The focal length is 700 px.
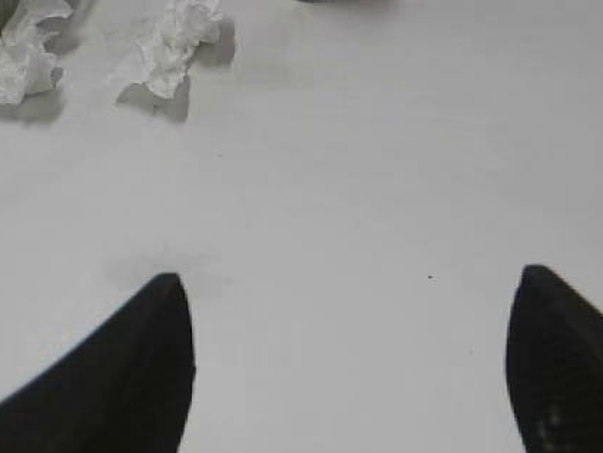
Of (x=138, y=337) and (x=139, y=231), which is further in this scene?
(x=139, y=231)

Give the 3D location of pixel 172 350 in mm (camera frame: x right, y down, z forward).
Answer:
(-19, 19, 110)

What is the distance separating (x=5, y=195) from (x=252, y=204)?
0.436ft

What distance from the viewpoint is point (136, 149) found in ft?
1.374

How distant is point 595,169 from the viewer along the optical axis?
41.6 centimetres

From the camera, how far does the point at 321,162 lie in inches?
16.35

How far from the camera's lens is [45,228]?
388 millimetres

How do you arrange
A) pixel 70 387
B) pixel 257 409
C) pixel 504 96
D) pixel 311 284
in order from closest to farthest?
pixel 70 387 < pixel 257 409 < pixel 311 284 < pixel 504 96

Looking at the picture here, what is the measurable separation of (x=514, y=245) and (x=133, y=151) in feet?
0.738

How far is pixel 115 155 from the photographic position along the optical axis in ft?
1.367

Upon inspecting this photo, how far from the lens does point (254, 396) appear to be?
0.336m

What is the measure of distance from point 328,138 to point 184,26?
119 mm

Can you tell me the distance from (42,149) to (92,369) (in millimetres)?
355

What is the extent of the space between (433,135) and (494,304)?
4.70 inches

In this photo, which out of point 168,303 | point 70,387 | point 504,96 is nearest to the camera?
point 70,387

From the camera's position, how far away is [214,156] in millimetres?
417

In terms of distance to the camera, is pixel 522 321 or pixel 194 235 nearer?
pixel 522 321

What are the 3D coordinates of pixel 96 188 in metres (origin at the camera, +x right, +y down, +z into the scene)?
(-0.113, -0.022, 0.402)

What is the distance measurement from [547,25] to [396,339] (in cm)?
27.9

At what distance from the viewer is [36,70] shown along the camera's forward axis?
429mm

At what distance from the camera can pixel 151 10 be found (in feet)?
1.607

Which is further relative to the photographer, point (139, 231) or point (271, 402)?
point (139, 231)

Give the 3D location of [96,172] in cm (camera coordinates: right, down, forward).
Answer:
(-11.5, -3.1, 40.9)
